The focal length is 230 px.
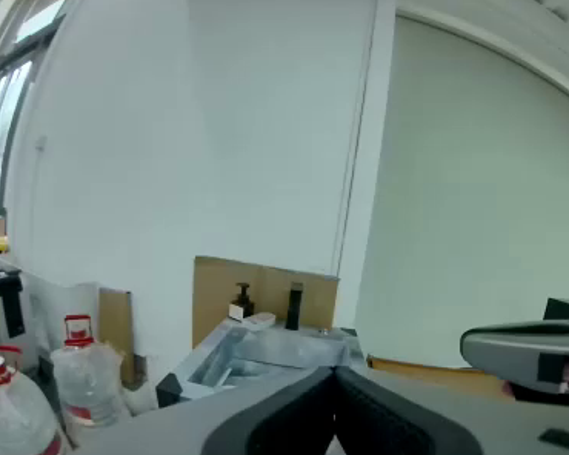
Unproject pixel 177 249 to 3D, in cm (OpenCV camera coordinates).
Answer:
(-47.1, 9.0, 100.0)

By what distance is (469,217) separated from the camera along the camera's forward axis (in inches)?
36.11

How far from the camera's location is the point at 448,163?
3.072 feet

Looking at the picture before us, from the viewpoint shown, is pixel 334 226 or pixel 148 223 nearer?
pixel 334 226

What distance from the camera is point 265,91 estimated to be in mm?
965

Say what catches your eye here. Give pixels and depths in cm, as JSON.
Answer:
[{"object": "basin", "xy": [243, 360], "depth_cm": 77.2}]

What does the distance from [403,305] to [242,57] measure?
4.545 feet

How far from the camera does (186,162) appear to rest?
3.292 feet

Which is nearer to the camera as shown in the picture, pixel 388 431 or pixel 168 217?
pixel 388 431

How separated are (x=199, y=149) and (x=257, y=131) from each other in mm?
265

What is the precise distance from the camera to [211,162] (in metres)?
0.987

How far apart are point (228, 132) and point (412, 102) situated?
871 millimetres

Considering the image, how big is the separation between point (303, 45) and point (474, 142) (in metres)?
0.956

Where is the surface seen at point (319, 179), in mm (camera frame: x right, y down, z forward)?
(136, -197, 927)

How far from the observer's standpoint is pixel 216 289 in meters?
0.953

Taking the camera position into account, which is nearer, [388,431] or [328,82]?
[388,431]

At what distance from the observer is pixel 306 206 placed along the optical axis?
93.0 cm

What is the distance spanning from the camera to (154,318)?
1.016m
